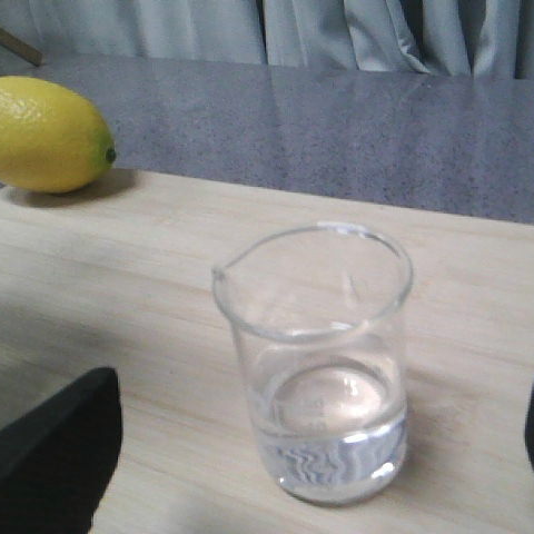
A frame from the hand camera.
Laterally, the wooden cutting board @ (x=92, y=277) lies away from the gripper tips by 10.6cm left.
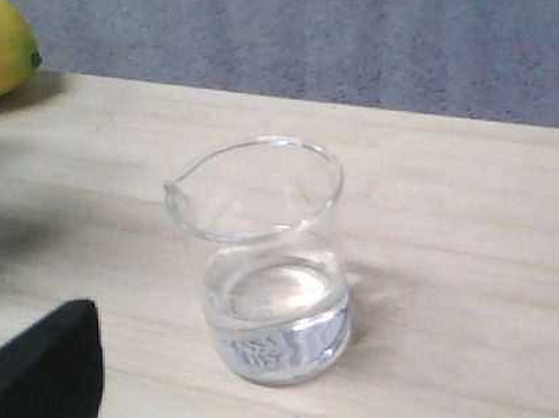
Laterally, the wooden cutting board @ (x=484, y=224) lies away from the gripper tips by 4.7cm right.
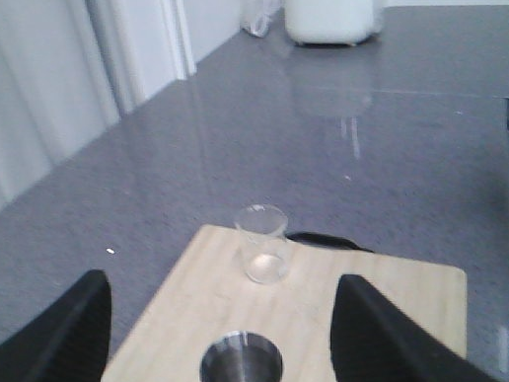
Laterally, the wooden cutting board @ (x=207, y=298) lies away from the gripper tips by 1.2cm left.
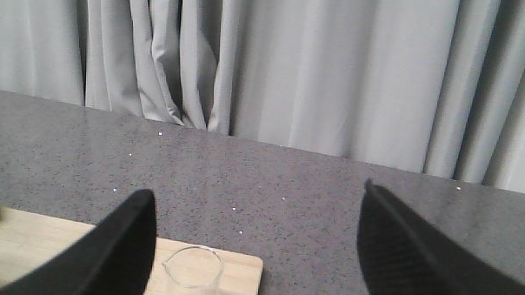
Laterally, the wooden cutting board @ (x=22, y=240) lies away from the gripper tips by 24.7cm left.
